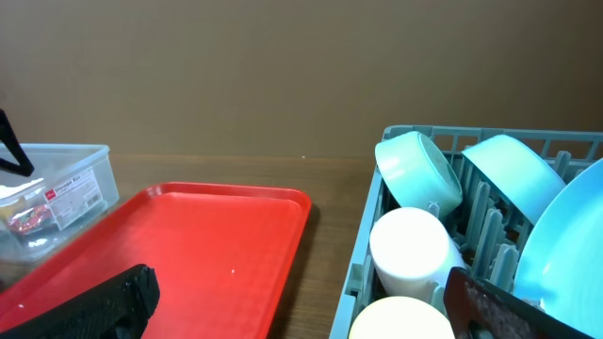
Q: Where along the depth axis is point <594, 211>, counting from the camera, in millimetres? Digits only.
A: 237
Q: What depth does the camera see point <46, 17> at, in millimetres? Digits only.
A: 622
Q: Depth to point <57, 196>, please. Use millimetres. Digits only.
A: 404
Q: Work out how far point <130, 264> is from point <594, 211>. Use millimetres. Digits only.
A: 470
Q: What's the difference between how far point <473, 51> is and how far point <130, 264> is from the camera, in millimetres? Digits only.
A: 124
